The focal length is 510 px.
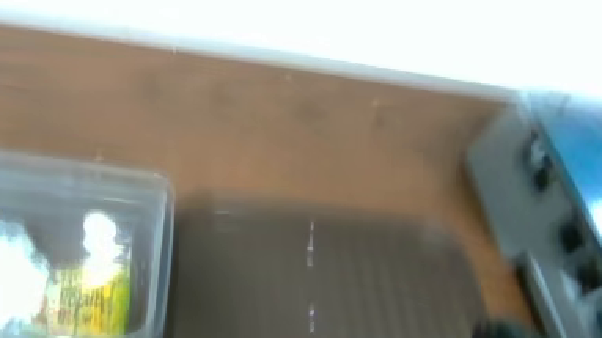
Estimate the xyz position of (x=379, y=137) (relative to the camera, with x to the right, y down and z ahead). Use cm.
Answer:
(9.1, -3.8, 63.1)

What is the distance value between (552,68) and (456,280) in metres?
0.399

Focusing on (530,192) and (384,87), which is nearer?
(530,192)

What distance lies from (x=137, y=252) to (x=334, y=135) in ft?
0.929

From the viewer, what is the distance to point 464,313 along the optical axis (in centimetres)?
49.9

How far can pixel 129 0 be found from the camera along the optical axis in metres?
0.609

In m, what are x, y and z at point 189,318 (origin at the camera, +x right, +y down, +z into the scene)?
(-0.092, 0.122, 0.408)

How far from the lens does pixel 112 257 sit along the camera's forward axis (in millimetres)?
408

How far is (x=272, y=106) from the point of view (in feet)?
2.004

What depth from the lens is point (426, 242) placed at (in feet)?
1.770

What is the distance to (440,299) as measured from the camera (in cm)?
50.1

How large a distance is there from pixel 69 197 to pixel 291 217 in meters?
0.213

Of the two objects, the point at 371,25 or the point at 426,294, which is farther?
the point at 371,25

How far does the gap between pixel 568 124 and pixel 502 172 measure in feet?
0.429

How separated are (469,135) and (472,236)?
164 millimetres

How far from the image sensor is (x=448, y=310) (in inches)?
19.52

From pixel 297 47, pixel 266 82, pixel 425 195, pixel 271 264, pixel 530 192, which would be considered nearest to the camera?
pixel 271 264

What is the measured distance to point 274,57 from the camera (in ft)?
2.209

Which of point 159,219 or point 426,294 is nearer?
point 159,219

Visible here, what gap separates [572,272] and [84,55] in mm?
547

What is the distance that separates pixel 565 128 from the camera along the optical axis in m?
0.465

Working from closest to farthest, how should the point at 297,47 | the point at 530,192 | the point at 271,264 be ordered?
the point at 271,264, the point at 530,192, the point at 297,47

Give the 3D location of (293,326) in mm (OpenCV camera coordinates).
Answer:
(-8, 133, 435)
